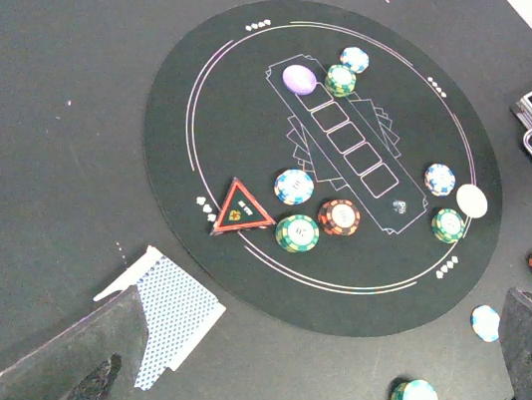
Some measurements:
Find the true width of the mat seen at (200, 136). Around 47.2 cm.
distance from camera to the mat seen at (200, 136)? Around 44.6 cm.
